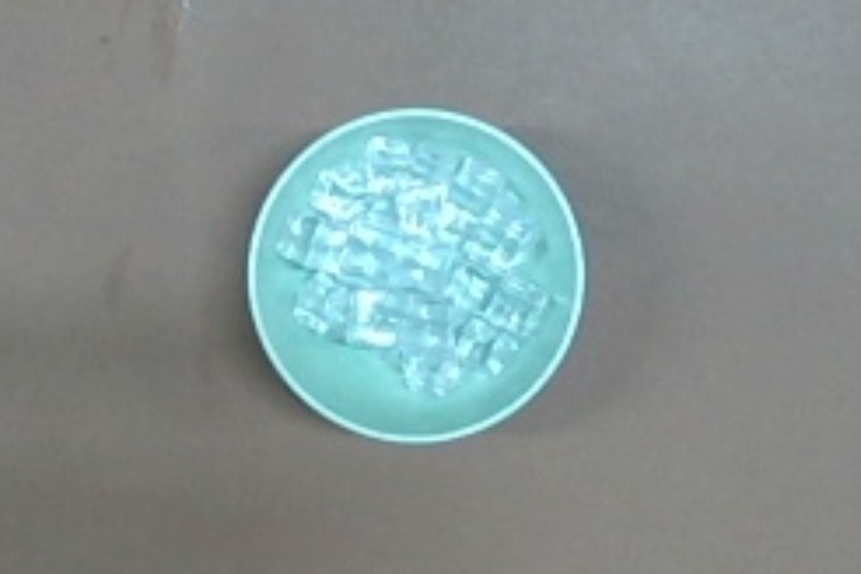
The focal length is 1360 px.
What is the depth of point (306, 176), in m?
0.555
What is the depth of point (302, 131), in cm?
59.0
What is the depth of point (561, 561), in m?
0.608
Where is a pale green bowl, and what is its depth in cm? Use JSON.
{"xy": [355, 386], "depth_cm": 57.6}
